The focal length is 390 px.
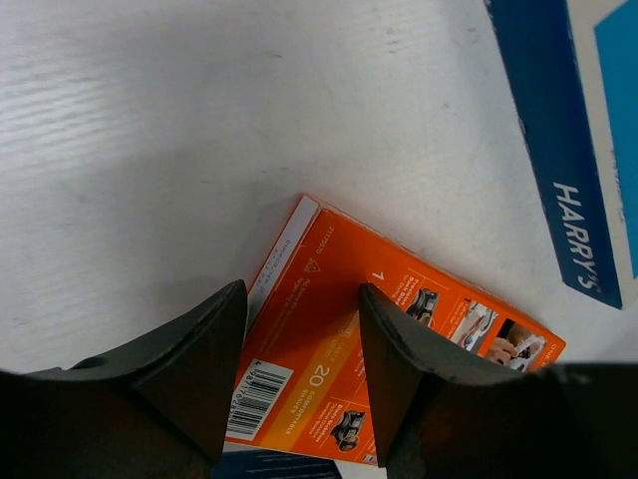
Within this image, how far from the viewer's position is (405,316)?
0.349ft

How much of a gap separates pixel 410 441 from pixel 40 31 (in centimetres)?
14.1

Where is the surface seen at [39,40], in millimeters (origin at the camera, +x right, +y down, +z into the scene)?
(-79, -58, 111)

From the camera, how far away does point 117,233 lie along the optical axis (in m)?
0.136

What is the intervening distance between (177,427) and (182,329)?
0.024 m

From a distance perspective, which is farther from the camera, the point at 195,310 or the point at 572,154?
the point at 572,154

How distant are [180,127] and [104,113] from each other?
0.076 feet

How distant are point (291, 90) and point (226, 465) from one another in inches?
6.62

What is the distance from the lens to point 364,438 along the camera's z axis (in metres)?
0.176

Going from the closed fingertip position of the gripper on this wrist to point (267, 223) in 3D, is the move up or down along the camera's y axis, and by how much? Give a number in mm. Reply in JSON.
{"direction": "up", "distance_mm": 25}

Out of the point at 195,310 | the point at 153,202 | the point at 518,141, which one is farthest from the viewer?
the point at 518,141

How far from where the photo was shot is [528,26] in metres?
0.147

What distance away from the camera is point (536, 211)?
20.7 cm

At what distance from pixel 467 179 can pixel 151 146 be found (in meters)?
0.136

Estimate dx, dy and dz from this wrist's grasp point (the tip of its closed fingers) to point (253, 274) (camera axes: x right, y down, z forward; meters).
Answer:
(-0.021, -0.005, 0.011)

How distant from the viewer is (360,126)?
155 millimetres

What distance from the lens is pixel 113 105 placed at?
12.3 centimetres

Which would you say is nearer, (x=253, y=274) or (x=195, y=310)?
(x=195, y=310)

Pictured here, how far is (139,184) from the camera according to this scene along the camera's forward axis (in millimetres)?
133

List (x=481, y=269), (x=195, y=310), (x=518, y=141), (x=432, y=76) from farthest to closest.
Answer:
(x=481, y=269) > (x=518, y=141) > (x=432, y=76) > (x=195, y=310)

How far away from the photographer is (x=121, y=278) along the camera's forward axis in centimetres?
14.2

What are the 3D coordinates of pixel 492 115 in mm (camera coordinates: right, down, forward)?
(80, -58, 176)

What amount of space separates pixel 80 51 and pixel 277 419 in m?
0.145

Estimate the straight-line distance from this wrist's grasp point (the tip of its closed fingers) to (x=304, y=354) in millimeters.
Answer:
25

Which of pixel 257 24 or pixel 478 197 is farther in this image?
pixel 478 197

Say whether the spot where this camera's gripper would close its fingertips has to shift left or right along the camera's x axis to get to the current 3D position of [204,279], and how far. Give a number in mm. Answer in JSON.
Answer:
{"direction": "left", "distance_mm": 39}

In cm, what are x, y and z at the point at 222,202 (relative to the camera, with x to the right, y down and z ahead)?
(-3.5, -1.6, 14.5)
